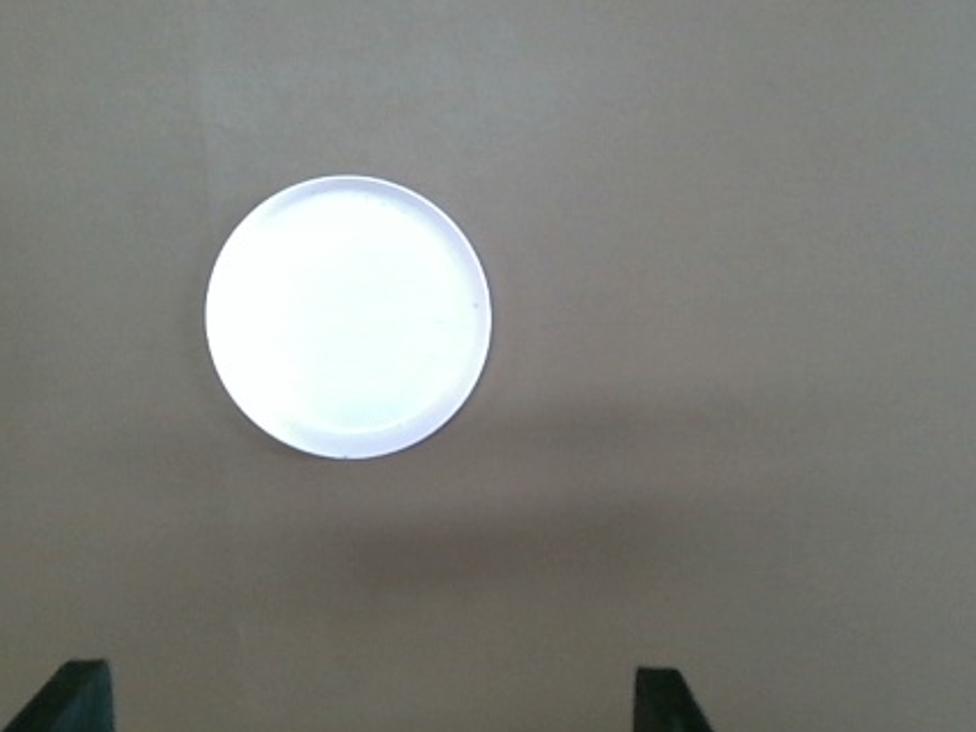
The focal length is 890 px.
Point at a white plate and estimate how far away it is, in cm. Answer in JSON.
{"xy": [350, 297], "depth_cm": 59.3}
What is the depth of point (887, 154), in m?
0.585
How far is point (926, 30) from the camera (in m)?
0.573
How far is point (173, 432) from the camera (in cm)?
60.7
